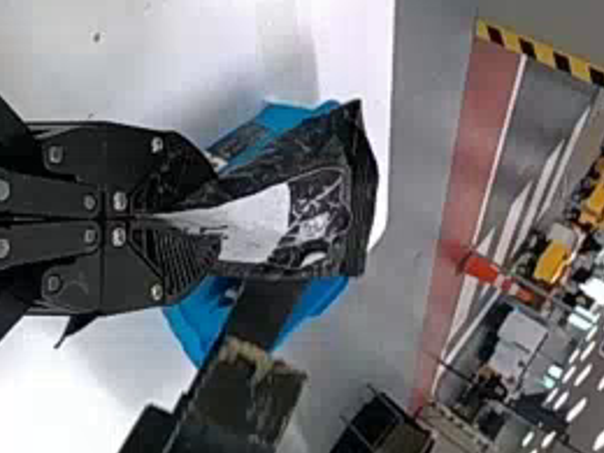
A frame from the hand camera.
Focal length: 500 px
Query: Tell me how far into the scene the spot at (410,245) sits, measured from the camera. No need to be exact. Spell it out.
Result: Three hundred forty-five centimetres.
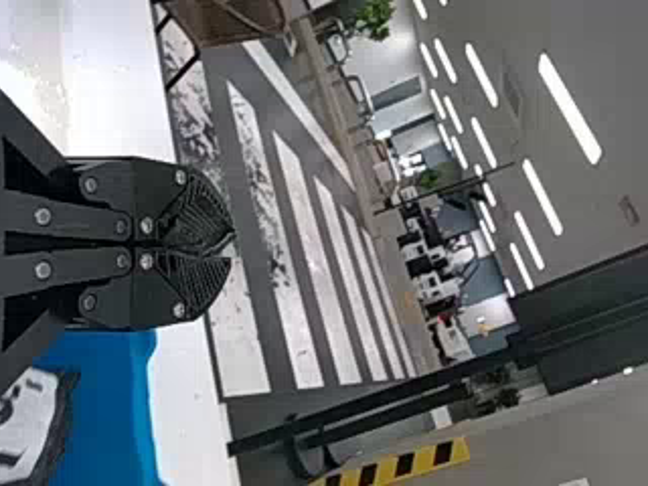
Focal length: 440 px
Query: Tell me how far into the scene the spot at (628,110) sits, measured from the camera. No need to be exact. Spell it out.
Result: Three hundred thirteen centimetres.
